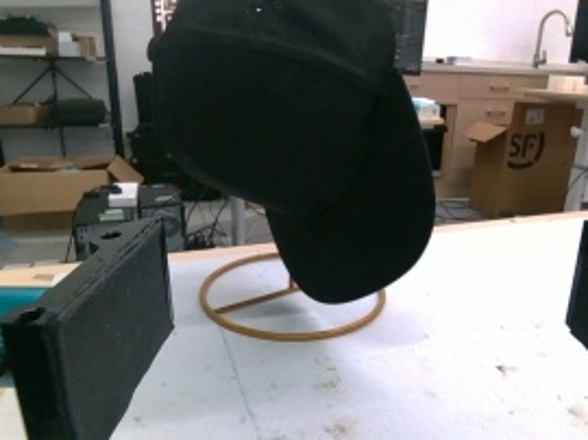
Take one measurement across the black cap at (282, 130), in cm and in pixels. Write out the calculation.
Real size ≈ 15.8 cm
Edges: (171, 158), (410, 98)
Size in pixels = √((410 - 171)² + (158 - 98)²) = 246 px
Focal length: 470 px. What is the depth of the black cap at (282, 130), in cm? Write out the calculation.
Depth = focal length · real size / size in pixels = 470 · 15.8 / 246 = 30.2 cm
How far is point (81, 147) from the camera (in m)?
2.99
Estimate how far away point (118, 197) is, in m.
1.58
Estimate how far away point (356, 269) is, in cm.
32.1
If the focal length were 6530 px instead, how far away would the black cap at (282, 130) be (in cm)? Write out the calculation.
Depth = focal length · real size / size in pixels = 6530 · 15.8 / 246 = 419.4 cm
